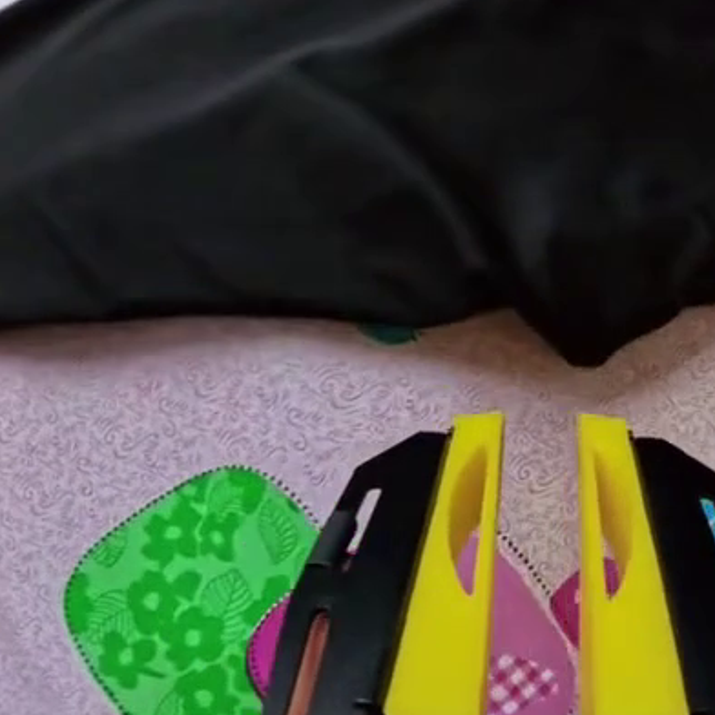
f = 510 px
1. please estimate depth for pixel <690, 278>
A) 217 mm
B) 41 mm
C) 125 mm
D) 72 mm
A) 217 mm
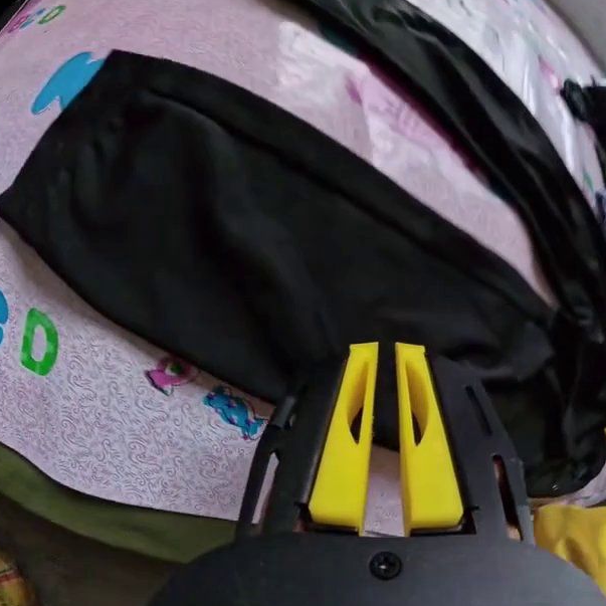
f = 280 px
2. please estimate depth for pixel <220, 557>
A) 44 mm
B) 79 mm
A) 44 mm
